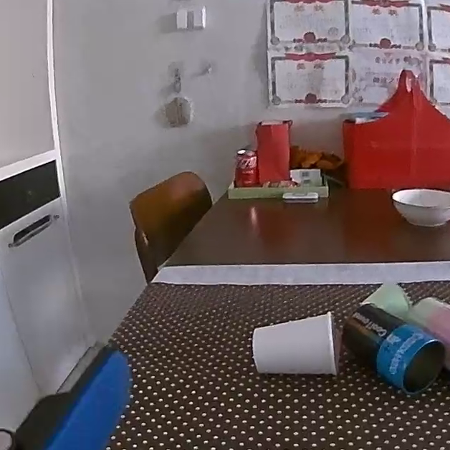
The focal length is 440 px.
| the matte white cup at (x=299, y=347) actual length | 0.089 m |
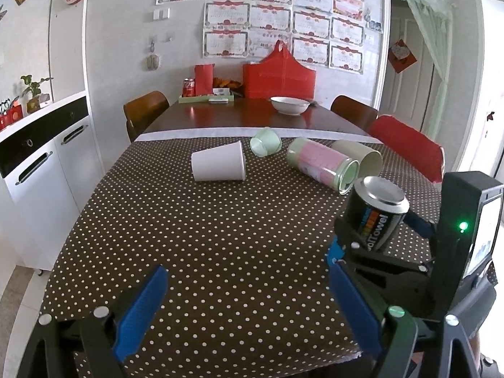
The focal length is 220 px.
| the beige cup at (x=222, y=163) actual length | 0.091 m |
